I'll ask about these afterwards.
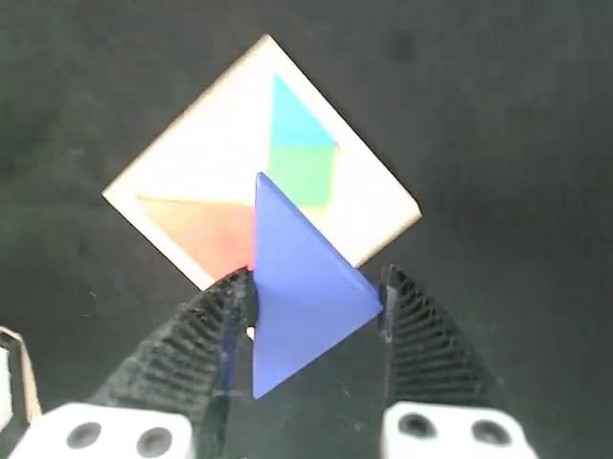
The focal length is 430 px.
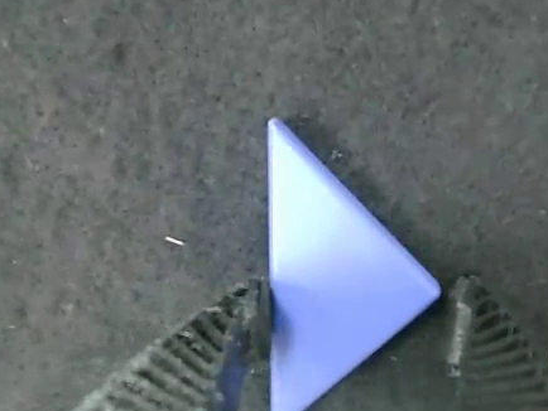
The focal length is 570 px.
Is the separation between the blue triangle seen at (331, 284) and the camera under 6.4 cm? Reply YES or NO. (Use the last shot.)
NO

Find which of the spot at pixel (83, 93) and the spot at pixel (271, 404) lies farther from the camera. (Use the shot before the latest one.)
the spot at pixel (271, 404)

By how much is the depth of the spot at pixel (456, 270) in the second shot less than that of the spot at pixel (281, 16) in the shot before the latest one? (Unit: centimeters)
10.2 cm

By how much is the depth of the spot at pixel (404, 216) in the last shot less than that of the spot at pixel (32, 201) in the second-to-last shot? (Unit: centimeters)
12.2 cm

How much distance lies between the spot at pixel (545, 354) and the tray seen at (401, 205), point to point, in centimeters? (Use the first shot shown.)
13.2 cm

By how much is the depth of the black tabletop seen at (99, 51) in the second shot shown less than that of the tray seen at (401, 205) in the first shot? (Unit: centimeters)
11.0 cm

